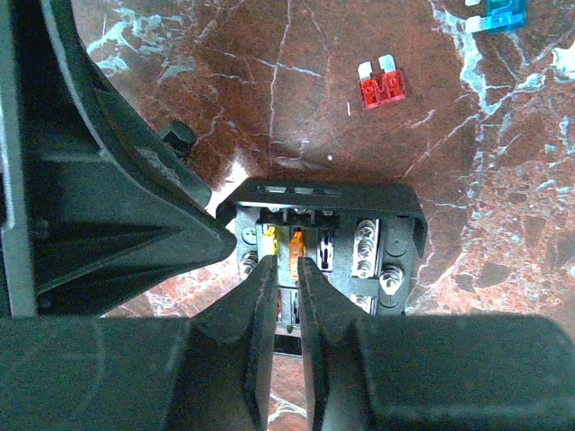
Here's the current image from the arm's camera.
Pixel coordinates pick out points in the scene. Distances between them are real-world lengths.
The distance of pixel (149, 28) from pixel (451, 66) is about 0.132m.
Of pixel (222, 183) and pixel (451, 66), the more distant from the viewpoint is pixel (222, 183).
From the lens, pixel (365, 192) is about 0.153m away.
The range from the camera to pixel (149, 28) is 0.158m.
